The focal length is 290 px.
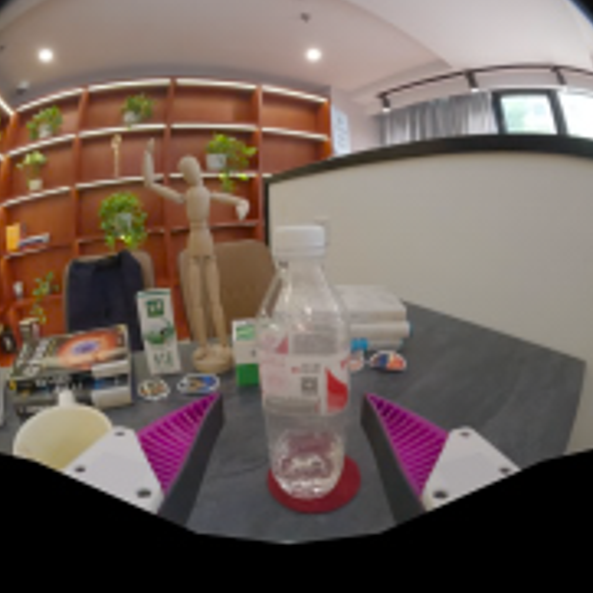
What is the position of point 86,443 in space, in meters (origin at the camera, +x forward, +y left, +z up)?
(0.152, 0.161, -0.117)

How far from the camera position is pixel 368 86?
2285 mm

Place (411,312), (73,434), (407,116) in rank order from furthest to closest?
(407,116), (411,312), (73,434)

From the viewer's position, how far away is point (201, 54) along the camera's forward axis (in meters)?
1.535

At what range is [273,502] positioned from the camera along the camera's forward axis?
0.204 m

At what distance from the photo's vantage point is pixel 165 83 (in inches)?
66.50

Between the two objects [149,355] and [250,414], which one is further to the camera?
[149,355]

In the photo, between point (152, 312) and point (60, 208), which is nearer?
point (152, 312)

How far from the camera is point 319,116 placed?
2.536 m

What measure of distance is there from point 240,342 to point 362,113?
3.058 metres

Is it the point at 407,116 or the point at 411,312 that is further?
the point at 407,116

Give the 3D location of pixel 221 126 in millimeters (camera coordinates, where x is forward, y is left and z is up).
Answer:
(2032, 626, 1420)

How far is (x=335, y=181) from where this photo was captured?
0.923 metres

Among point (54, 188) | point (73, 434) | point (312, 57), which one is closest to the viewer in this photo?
point (73, 434)

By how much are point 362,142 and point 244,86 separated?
132.3 cm

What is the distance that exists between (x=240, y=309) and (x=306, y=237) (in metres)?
0.991

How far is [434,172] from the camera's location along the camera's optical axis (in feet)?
1.933

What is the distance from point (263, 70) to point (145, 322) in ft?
8.582

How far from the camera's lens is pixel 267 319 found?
0.559ft

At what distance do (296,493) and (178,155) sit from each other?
2.488 metres

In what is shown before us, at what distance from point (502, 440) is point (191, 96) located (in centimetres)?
284.1

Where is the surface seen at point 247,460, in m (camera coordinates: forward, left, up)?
(0.258, 0.049, -0.169)

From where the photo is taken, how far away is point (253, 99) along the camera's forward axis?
2156mm
